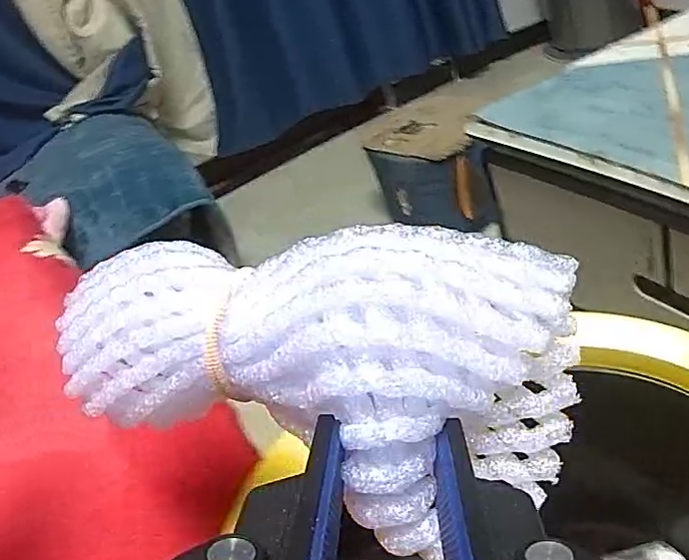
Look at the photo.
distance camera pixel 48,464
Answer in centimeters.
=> 25cm or so.
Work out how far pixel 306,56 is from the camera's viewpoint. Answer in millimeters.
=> I'd say 1931mm.
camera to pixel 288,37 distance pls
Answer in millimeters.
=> 1866mm, roughly.
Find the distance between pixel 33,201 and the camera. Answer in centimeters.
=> 109cm, roughly.
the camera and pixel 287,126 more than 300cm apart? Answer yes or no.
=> no
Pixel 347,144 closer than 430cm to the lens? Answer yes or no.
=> yes
